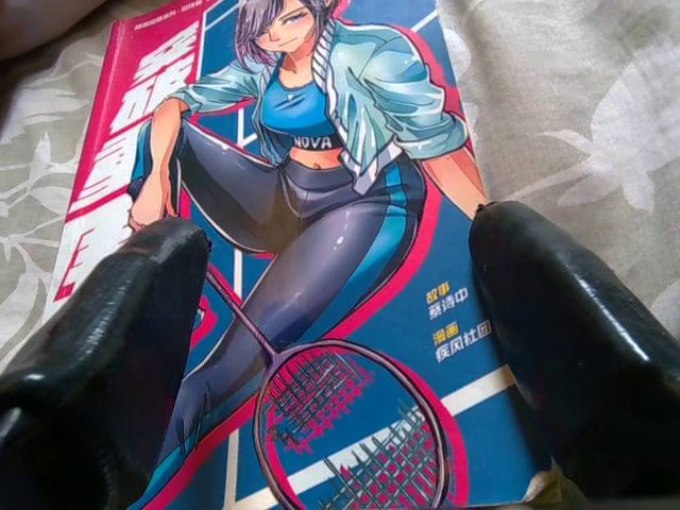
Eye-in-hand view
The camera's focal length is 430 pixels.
range the cover at (319, 213) to the point at (90, 17) (m) = 0.199
the point at (90, 17) depth beyond the cover at (319, 213) (m) = 0.105
the point at (288, 82) distance from lens (m) = 0.151
